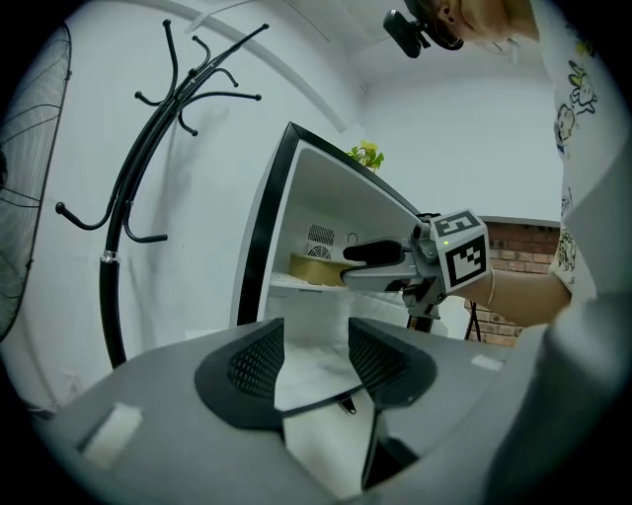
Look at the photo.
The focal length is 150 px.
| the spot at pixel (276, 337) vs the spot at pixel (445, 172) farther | spot at pixel (445, 172) |
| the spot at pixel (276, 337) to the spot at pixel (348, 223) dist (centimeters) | 43 |
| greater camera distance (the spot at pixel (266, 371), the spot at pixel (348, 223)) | spot at pixel (348, 223) |
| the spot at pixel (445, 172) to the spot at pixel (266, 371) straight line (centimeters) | 110 |
